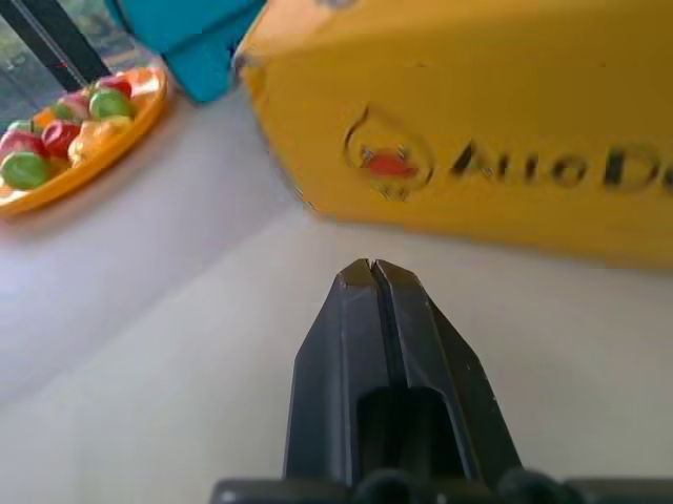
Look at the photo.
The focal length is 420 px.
Operator: How far does the surface at x=250, y=234 lie from the point of view of this shot (m)?
Robot: 0.210
Operator: When you look at this photo, can you tell me which of the two, the surface at x=145, y=92 or the surface at x=145, y=163, is positioned farther away from the camera that took it?
Robot: surface at x=145, y=92
Operator: What's the depth to the surface at x=467, y=349 (m)?
Robot: 0.066
Operator: Report the depth value at the surface at x=289, y=160. Give it in m.
Robot: 0.168
Operator: what depth is the surface at x=627, y=150 at
Give it in m.
Robot: 0.097
Operator: please estimate depth for the surface at x=516, y=144
Give it in m.
Robot: 0.109
